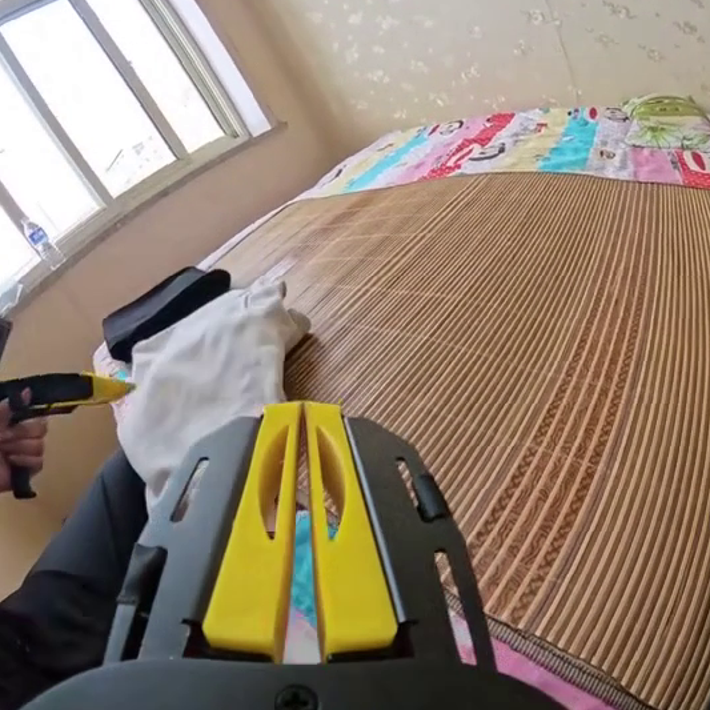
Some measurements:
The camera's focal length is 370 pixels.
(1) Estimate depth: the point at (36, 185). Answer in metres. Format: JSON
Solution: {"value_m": 1.429}
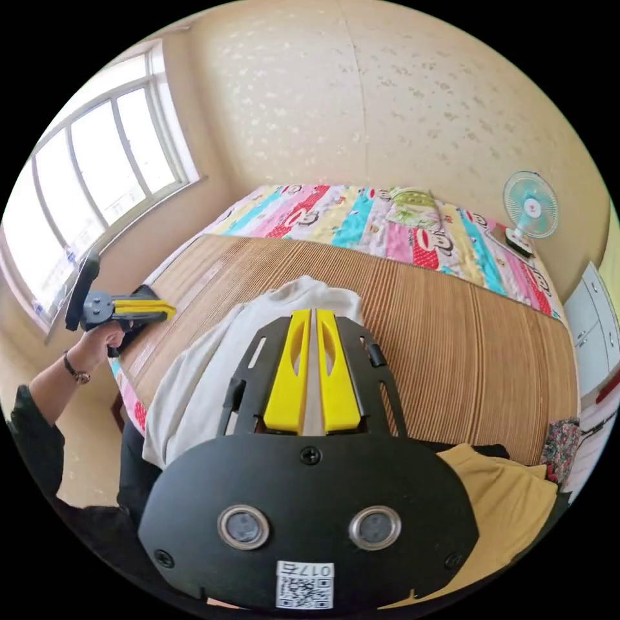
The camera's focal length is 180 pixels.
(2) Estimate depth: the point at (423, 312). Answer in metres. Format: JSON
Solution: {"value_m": 0.551}
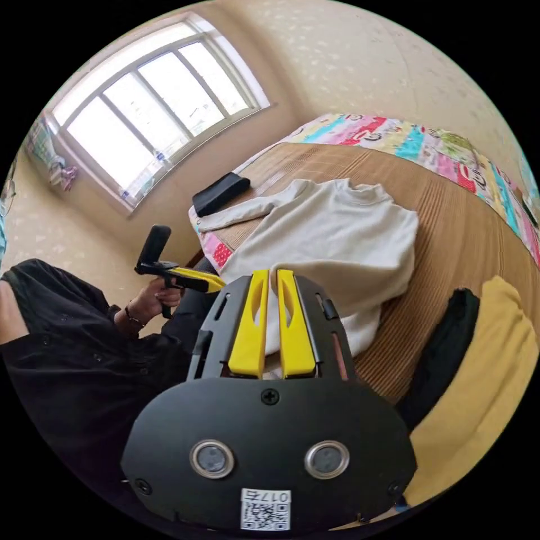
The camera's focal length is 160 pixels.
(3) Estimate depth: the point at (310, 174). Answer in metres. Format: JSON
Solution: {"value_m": 0.740}
